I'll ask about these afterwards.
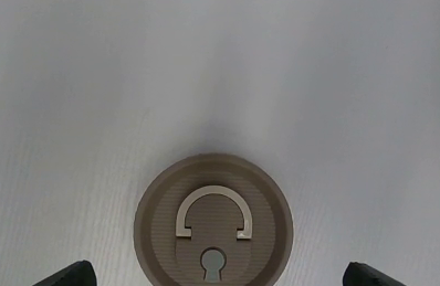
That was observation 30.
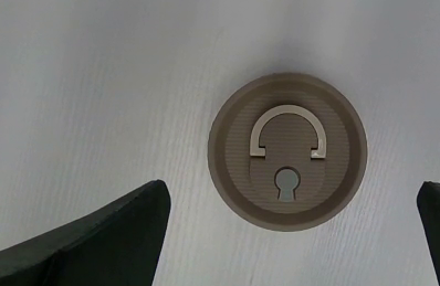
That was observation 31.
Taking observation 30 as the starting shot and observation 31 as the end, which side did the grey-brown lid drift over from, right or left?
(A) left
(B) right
A

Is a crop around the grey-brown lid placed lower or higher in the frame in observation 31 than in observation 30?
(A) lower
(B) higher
B

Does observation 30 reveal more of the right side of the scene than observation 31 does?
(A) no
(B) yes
B

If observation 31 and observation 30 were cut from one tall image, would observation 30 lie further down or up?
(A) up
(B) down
A

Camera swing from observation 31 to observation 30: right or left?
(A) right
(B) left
A

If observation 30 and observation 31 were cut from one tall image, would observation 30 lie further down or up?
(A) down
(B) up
B

